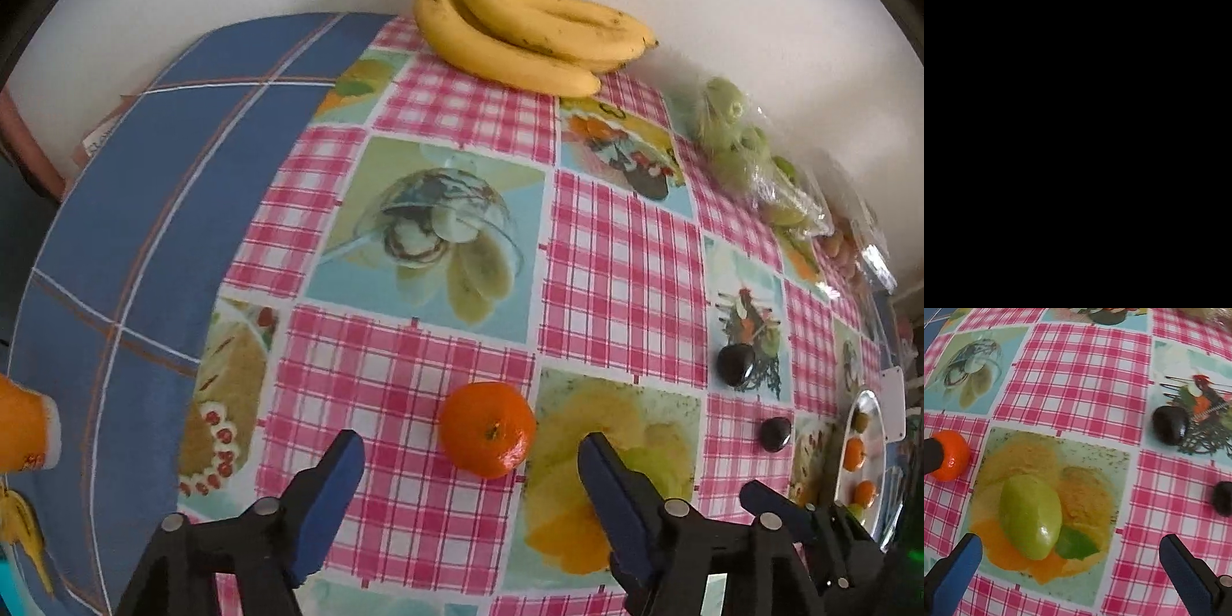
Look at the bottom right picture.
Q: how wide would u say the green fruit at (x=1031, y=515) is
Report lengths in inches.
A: 1.5
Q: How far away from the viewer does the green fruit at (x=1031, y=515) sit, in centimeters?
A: 11.9
